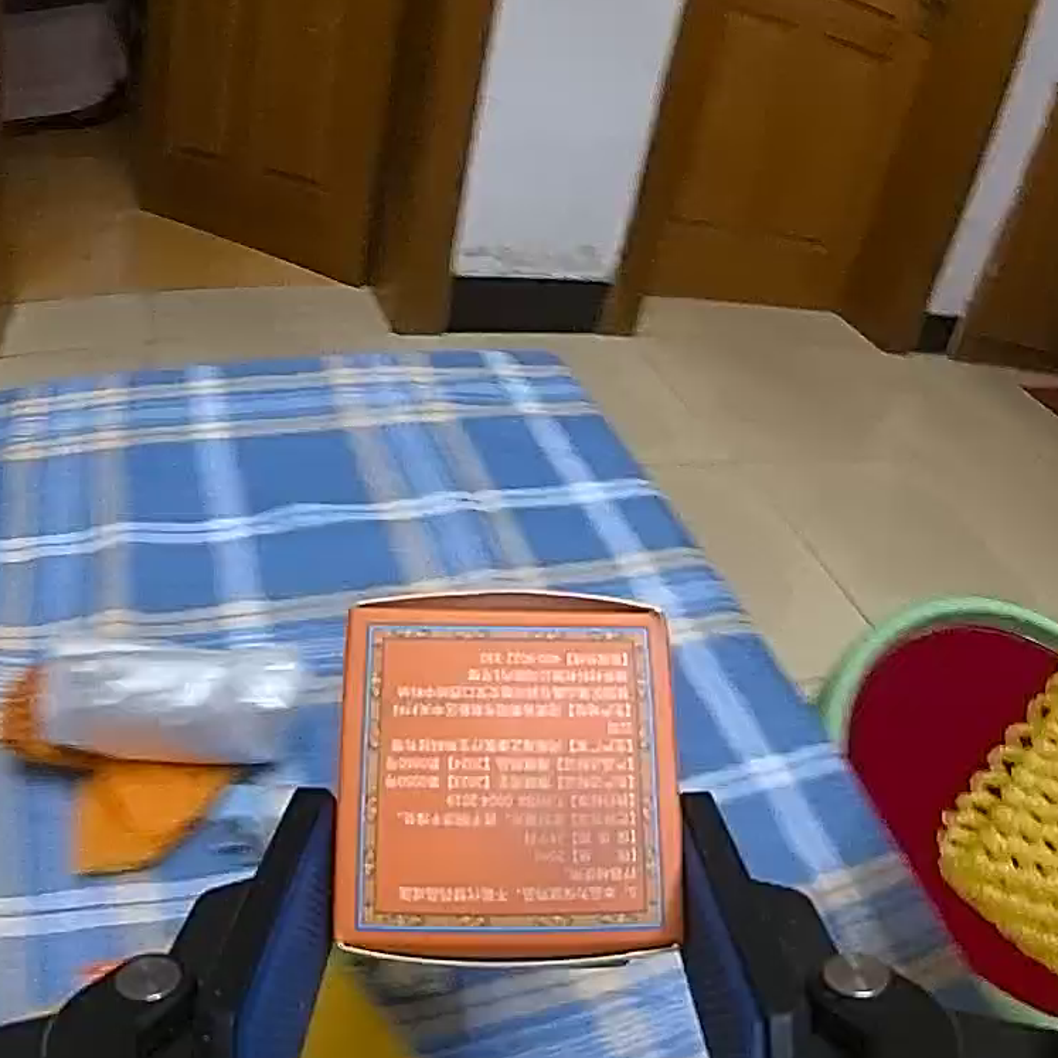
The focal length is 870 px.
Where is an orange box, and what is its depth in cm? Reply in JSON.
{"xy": [504, 792], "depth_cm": 10.8}
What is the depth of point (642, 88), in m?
1.457
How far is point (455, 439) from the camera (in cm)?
38.8
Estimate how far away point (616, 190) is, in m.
1.606
